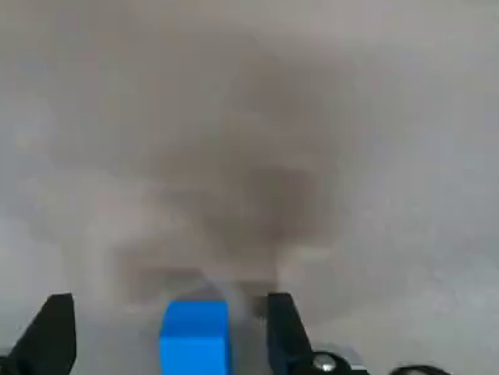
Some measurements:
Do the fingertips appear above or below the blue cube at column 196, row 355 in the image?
Above
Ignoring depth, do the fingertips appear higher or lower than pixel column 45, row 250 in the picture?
Lower
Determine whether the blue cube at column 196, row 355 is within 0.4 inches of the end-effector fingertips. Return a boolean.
False
